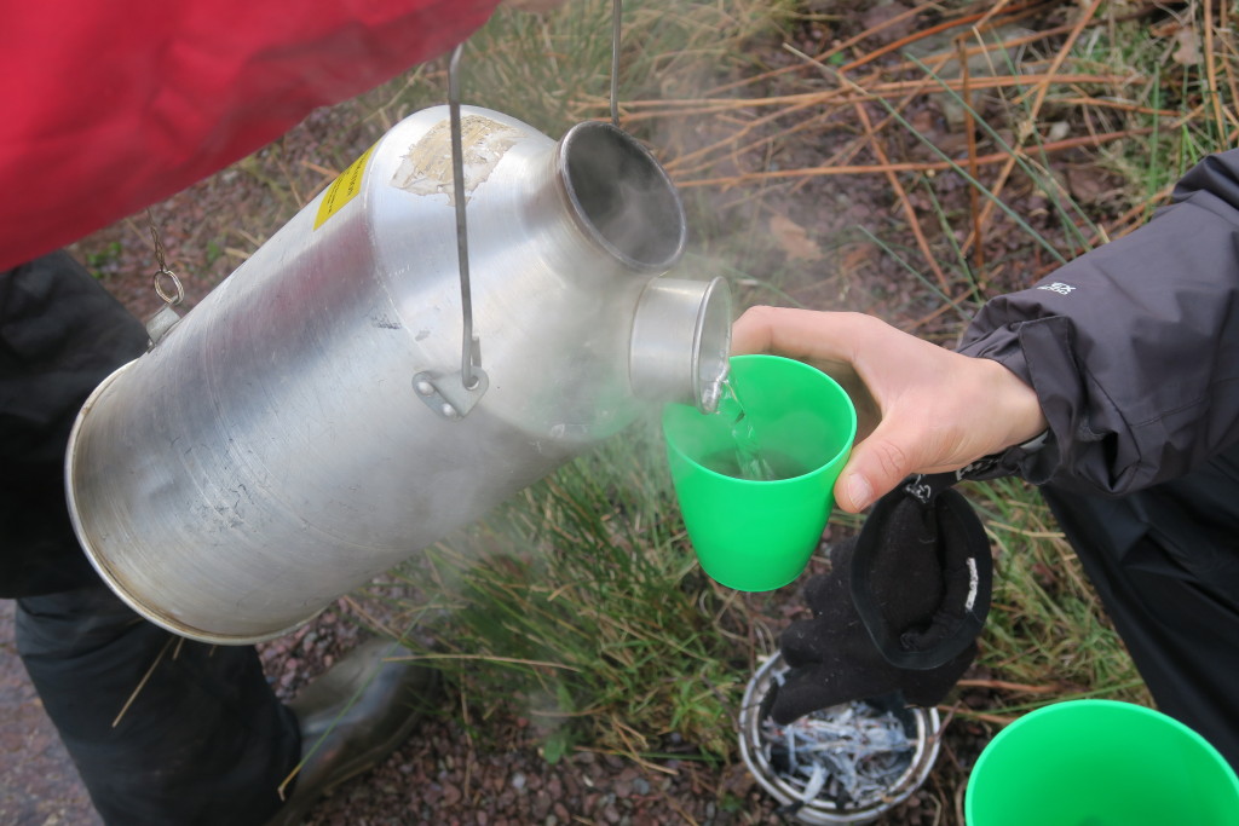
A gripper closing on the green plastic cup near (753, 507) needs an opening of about 7.7 cm.
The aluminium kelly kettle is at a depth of 51.7 cm.
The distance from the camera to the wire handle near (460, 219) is 46.9 cm.
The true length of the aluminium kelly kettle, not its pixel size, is 27.4 cm.
